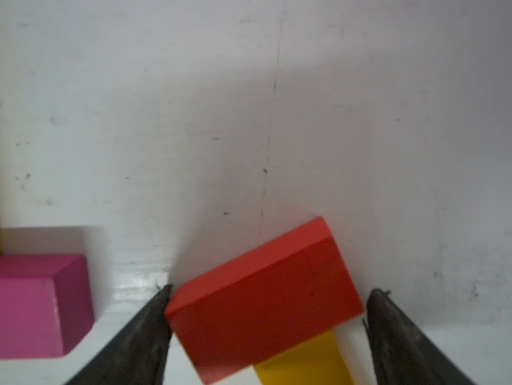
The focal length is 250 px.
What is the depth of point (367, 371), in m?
0.104
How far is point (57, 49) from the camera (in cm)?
8.4
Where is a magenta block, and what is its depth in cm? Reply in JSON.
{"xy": [13, 308], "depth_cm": 8.3}
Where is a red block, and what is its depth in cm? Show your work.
Pixel: (281, 294)
Edges: (181, 343), (344, 263)
Span in the image = √((344 - 181)² + (343 - 263)²) = 182 px
True span ≈ 5.8 cm
Depth = focal length · true span / span in the image = 250 · 5.8 / 182 = 8.0 cm
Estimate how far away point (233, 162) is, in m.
0.091
